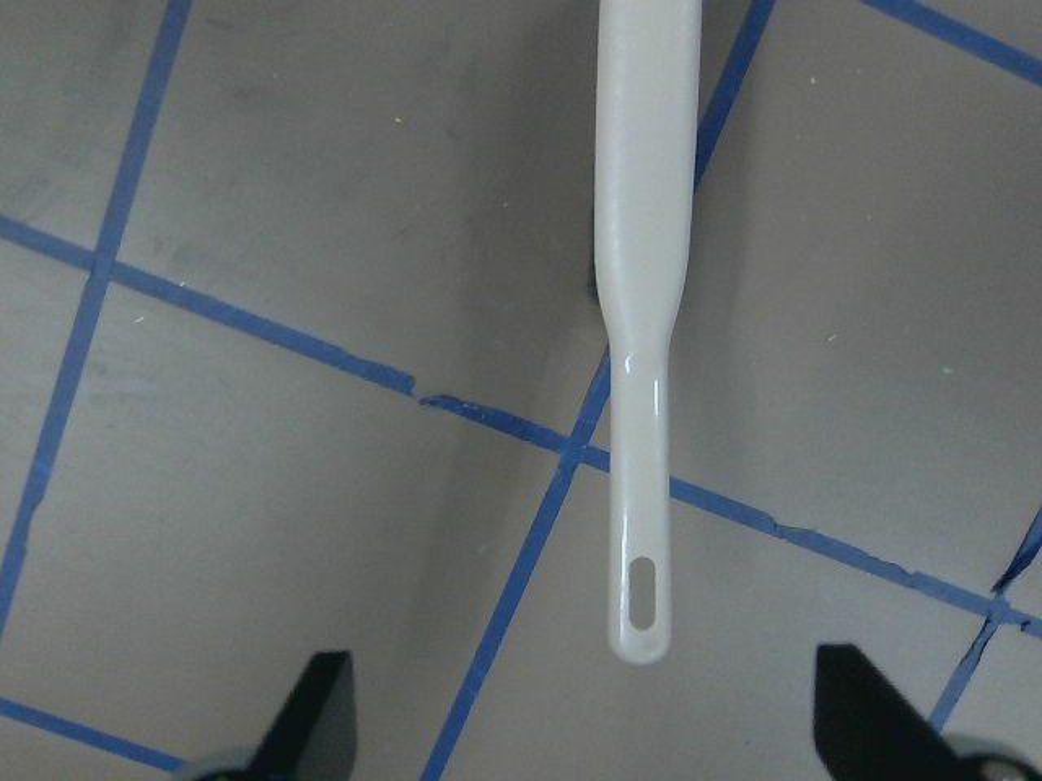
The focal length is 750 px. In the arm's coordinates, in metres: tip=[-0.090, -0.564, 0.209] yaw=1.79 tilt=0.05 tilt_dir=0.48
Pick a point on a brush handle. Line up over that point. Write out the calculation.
Brush handle: at (648, 36)
Spot straight below the gripper: (544, 449)
Offset right in the image ~ 0.040 m
Offset up in the image ~ 0.174 m
Image right, in the arm's axes = (cos(yaw), sin(yaw)) = (cos(1.79), sin(1.79)) = (-0.217, 0.976)
Image up, in the arm's axes = (-sin(yaw), cos(yaw)) = (-0.976, -0.217)
Move = offset right * image right + offset up * image up = 0.040 * (-0.217, 0.976) + 0.174 * (-0.976, -0.217) = (-0.179, 0.001) m
Goal = tip + move = (-0.090, -0.564) + (-0.179, 0.001) = (-0.269, -0.563) m
Distance to move = sqrt((-0.179)**2 + 0.001**2) = 0.179 m
Already lined up (within 0.02 m)? 0.179 >= 0.02, so no
